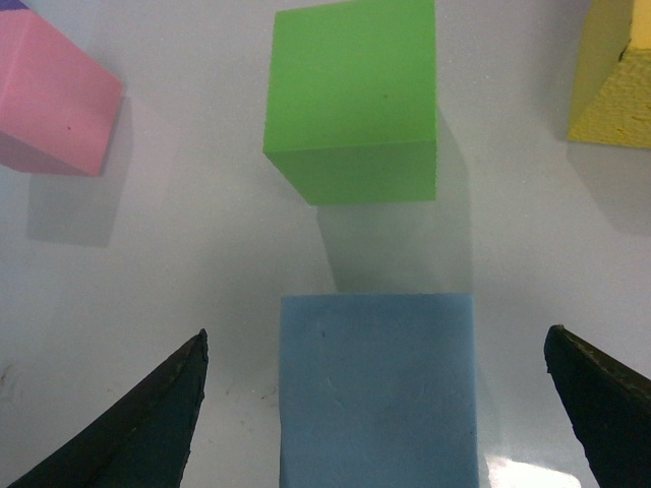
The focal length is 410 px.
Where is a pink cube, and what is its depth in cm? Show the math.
Location: (51, 97)
Edges: (61, 34), (61, 174)
Span in the image = 174 - 34 = 140 px
Physical span: about 7.4 cm
Depth = focal length * physical span / span in the image = 410 * 7.4 / 140 = 21.7 cm
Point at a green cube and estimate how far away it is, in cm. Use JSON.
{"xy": [356, 97], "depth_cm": 14.3}
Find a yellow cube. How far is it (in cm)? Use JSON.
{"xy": [616, 82], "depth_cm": 14.0}
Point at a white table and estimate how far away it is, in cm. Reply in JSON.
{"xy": [183, 225], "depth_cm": 22.5}
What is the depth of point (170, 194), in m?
0.23
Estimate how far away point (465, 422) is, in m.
0.11
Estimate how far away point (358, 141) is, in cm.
13.9
